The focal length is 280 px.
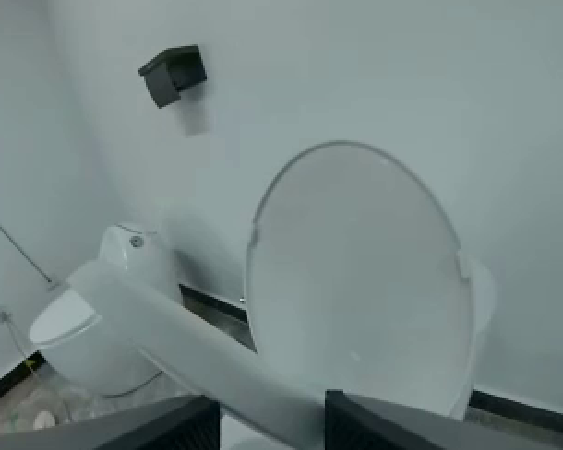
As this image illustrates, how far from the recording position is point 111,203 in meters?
1.49

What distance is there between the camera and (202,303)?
1425mm

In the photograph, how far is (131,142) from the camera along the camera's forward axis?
110.8 cm

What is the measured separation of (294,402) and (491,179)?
527 millimetres

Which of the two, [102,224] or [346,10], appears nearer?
[346,10]

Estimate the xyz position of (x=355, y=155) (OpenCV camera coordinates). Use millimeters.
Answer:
(79, -75, 295)

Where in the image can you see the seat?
(179, 336)

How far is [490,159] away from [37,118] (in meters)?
1.83

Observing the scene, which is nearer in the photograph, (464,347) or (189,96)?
(464,347)

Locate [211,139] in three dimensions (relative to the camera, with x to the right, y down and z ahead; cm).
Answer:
(-21.1, -26.4, 82.4)

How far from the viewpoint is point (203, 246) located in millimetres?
1156

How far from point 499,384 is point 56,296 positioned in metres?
2.02

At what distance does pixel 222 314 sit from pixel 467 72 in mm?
1331

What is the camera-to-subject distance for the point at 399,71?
45.4 centimetres

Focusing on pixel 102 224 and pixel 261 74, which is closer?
pixel 261 74

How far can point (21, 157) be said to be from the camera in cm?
110.1

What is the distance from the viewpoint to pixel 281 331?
439 mm

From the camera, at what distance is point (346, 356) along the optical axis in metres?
0.37
